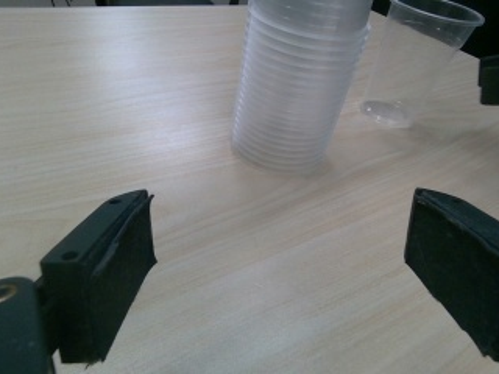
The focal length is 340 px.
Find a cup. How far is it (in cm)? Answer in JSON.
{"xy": [431, 25], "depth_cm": 23.9}
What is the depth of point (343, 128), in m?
0.284
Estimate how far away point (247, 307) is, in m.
0.153
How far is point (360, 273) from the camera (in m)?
0.176
